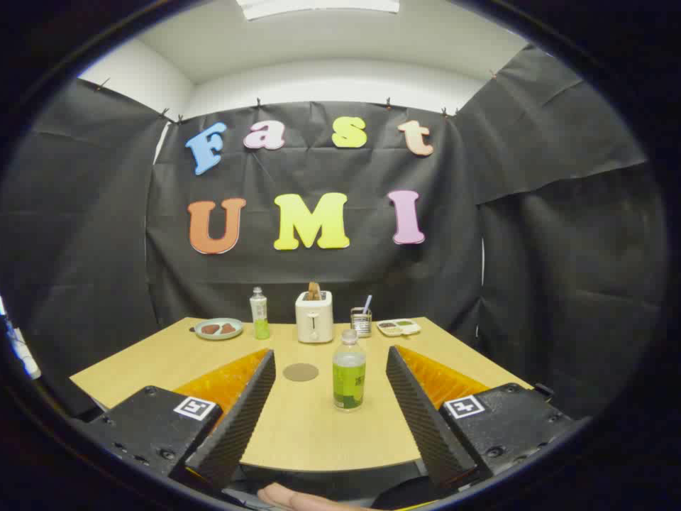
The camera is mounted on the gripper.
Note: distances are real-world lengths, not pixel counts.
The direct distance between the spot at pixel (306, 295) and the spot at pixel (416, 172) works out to 87.9 centimeters.
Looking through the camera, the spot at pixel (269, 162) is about 102.4 centimeters away.
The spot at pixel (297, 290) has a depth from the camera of 99.2 centimeters.
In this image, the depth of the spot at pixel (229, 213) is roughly 98.7 centimeters.
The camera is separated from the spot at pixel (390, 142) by 106.3 centimeters.
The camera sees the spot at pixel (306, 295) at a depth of 88.0 centimeters.
